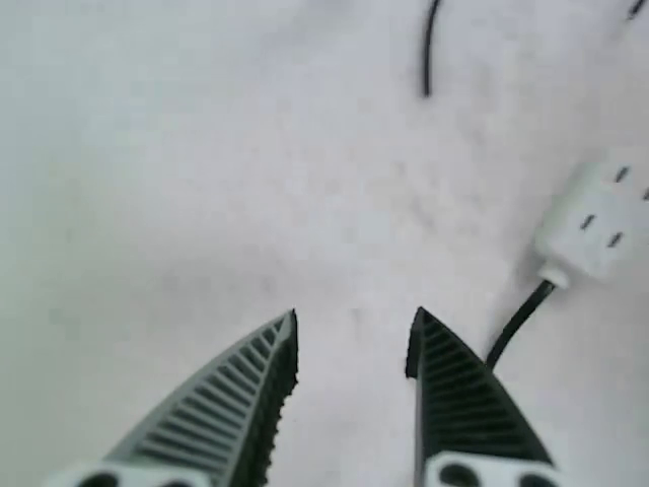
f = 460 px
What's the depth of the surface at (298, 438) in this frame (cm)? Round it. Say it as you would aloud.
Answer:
Twenty-two centimetres
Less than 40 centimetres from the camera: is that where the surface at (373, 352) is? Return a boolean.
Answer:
True
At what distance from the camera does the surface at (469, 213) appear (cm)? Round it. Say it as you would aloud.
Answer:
Twenty-one centimetres
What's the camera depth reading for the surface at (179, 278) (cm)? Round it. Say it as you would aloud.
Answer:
Twenty-three centimetres
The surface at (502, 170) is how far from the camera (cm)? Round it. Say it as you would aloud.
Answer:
Twenty centimetres
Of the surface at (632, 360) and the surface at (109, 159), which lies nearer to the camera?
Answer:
The surface at (632, 360)
